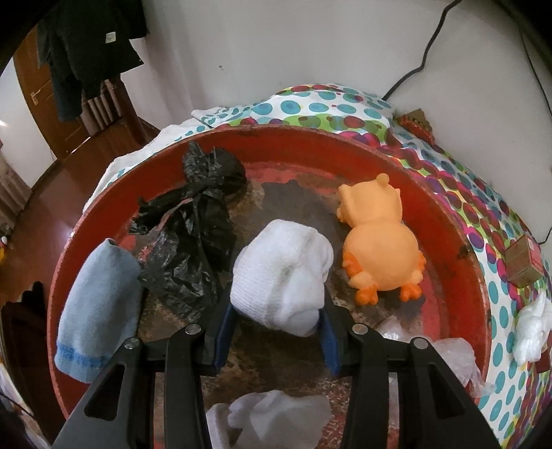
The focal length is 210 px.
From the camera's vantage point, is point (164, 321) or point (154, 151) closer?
point (164, 321)

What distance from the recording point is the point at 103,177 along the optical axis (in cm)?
38.7

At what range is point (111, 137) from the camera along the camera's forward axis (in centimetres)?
146.1

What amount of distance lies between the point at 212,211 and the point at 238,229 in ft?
0.125

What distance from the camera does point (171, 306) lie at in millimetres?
112

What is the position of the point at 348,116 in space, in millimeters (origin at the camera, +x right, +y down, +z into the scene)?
(89, -144, 219)

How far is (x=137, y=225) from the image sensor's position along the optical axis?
0.108m

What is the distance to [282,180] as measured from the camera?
18.7 cm

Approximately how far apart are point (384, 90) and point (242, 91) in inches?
14.64

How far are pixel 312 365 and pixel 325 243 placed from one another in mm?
76

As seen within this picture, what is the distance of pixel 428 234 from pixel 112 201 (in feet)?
0.877

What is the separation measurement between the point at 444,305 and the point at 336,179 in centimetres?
14.5

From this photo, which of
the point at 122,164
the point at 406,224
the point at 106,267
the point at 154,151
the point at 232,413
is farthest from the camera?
the point at 154,151

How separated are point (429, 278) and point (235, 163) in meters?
0.180

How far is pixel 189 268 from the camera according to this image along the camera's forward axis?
119mm

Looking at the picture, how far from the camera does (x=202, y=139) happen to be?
170mm

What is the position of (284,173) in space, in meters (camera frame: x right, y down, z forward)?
(0.008, -0.056, 0.191)

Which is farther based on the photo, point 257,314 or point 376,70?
point 376,70

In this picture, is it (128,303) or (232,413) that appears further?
(128,303)

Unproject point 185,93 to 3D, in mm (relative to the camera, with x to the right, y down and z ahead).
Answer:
(-355, -555, 647)

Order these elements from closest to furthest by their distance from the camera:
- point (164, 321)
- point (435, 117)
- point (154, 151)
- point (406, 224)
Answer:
point (164, 321) → point (406, 224) → point (435, 117) → point (154, 151)

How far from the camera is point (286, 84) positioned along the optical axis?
37.0cm

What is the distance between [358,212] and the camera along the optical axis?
12.6 cm
